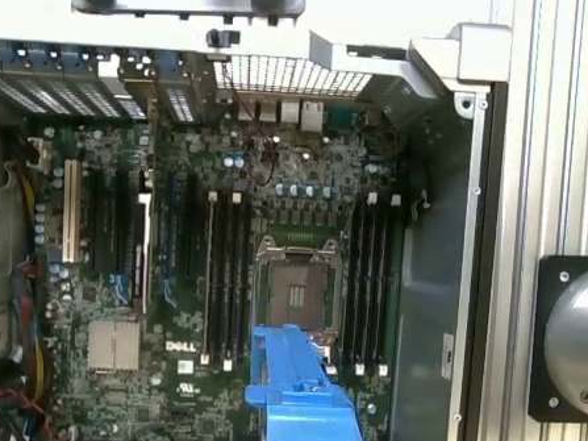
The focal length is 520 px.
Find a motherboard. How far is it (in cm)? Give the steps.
Location: (182, 236)
Endpoints: (46, 283), (397, 283)
Apparent span = 397 − 46 = 351 px
Real span ≈ 31.3 cm
Depth = focal length × real span / apparent span = 520 × 31.3 / 351 = 46.4 cm
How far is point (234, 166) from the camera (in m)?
0.46
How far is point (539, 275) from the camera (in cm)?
49.8
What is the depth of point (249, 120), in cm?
44.8
